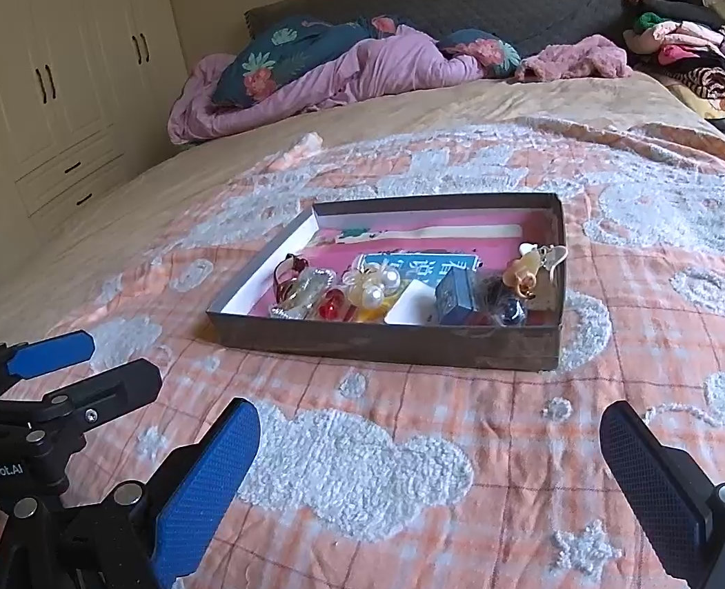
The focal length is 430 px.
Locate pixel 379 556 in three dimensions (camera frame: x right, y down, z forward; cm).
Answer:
(0.4, 14.3, 20.1)

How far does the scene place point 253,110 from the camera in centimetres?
156.4

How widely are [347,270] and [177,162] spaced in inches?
52.21

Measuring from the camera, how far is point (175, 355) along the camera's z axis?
39.0 cm

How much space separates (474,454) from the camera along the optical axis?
0.24 m

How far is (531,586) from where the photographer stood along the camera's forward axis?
160 mm

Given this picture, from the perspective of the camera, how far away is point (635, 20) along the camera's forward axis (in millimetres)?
1318

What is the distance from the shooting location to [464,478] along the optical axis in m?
0.23

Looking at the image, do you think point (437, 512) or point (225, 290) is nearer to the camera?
point (437, 512)

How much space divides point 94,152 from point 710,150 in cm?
276.2

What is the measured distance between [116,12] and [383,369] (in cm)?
298.3

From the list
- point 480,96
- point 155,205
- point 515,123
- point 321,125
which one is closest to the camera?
point 515,123

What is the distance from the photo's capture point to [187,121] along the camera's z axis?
1623mm

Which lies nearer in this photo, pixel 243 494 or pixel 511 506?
pixel 511 506

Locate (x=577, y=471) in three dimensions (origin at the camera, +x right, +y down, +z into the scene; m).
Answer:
(0.118, 0.102, 0.201)

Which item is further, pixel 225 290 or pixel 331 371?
pixel 225 290

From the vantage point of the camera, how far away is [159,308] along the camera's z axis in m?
0.49

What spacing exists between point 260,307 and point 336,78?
1.36 meters

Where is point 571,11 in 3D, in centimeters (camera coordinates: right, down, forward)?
(92.2, -134.1, 147.5)

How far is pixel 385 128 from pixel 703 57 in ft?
4.11

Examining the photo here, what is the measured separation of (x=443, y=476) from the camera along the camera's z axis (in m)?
0.23

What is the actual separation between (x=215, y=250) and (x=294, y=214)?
13.4 cm

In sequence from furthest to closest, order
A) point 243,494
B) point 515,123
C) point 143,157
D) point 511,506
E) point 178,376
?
point 143,157 > point 515,123 > point 178,376 > point 243,494 > point 511,506
